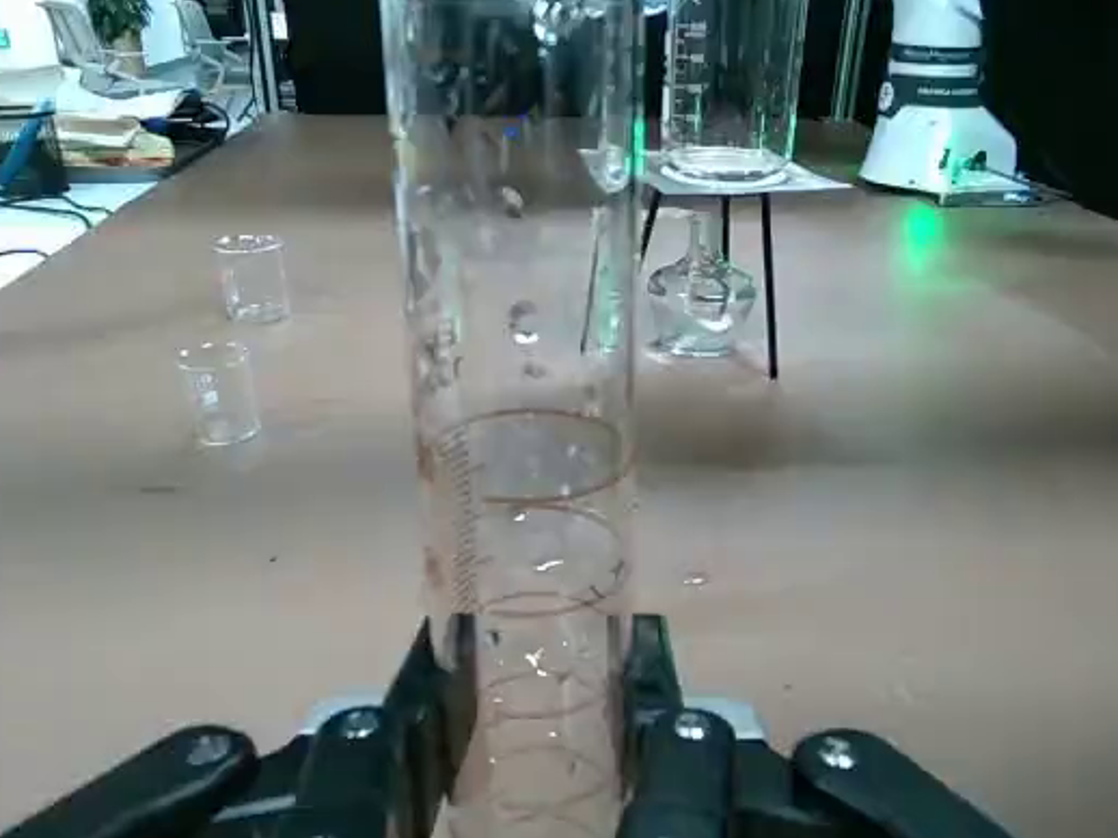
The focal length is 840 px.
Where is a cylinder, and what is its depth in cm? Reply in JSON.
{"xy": [510, 55], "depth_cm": 9.9}
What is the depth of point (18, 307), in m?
0.66
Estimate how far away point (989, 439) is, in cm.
50.1
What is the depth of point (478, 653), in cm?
12.4
